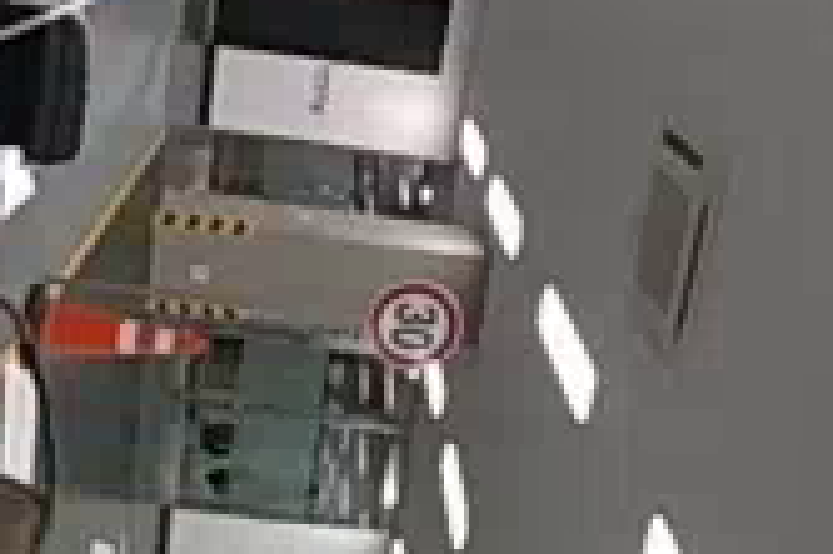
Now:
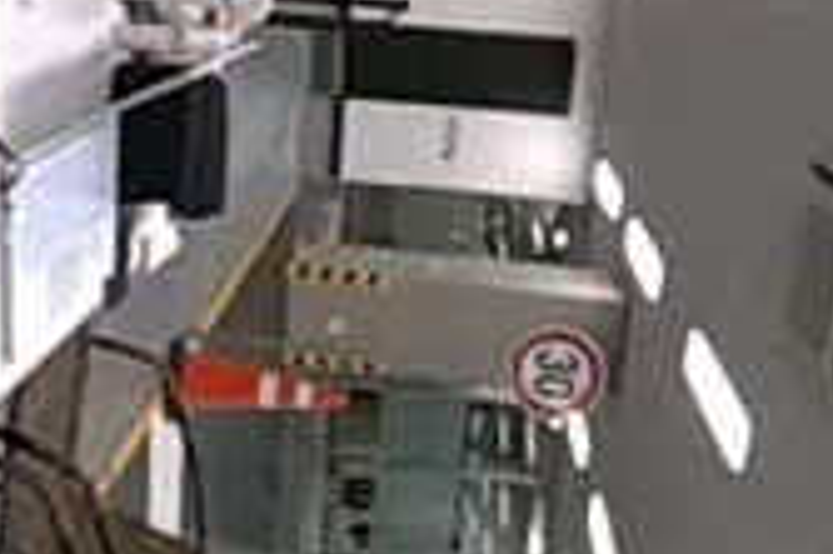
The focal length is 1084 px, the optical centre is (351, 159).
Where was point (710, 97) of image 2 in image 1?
[574, 61]
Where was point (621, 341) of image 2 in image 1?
[479, 296]
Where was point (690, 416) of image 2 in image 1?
[542, 370]
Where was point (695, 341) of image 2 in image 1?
[549, 298]
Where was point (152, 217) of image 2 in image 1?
[5, 160]
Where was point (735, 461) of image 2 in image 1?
[580, 413]
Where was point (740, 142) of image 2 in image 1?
[600, 106]
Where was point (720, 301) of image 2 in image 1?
[574, 260]
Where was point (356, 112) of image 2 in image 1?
[228, 60]
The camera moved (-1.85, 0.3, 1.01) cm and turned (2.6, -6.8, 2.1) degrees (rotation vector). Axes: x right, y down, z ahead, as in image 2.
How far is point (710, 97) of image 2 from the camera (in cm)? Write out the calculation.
Match in image 1: (574, 61)
Lens distortion: small
Corrected for the turn = (574, 61) rotated by (-2.6, 6.8, -2.1) degrees = (708, 97)
Parallax in x = 708 − 710 = -2 px, too small to triangulate
Estimated depth ≈ 598.7 cm
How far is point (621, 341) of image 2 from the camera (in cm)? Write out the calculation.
Match in image 1: (479, 296)
Lens distortion: small
Corrected for the turn = (479, 296) rotated by (-2.6, 6.8, -2.1) degrees = (619, 343)
Parallax in x = 619 − 621 = -2 px, too small to triangulate
Estimated depth ≈ 780.7 cm
